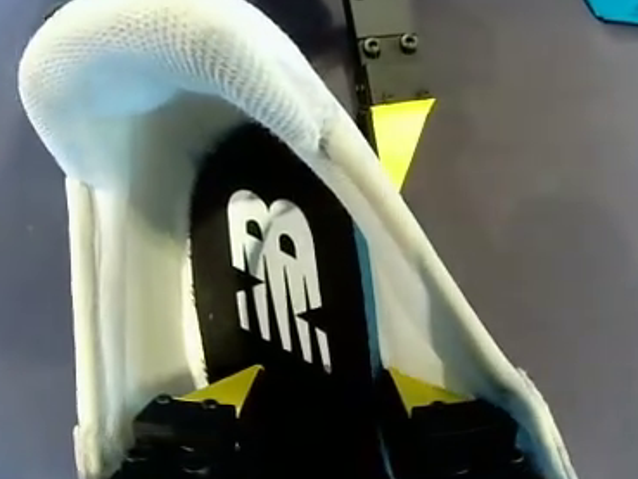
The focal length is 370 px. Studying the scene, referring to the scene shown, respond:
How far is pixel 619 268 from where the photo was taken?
139mm

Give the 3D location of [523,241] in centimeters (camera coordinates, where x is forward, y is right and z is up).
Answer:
(14.4, 9.1, -0.1)

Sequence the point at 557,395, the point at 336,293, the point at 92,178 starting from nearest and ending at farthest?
1. the point at 92,178
2. the point at 336,293
3. the point at 557,395

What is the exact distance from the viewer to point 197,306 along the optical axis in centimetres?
11.5

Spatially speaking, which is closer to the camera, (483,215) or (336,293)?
(336,293)

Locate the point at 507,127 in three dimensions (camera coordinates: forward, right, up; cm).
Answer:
(14.7, 8.7, 5.2)

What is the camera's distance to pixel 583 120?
14.5 cm

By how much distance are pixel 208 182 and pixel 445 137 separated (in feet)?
0.332

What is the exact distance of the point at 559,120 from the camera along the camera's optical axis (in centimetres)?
14.6

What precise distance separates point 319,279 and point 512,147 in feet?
0.358

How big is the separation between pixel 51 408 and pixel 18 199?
0.411 ft

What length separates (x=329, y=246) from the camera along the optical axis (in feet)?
0.373

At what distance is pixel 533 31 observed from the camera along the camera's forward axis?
149 millimetres

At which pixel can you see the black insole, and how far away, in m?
(277, 277), 0.115 m

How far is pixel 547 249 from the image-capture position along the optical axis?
143 mm

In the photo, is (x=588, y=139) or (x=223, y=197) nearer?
(x=223, y=197)

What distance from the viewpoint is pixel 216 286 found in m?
0.116

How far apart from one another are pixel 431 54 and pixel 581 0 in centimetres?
13.0
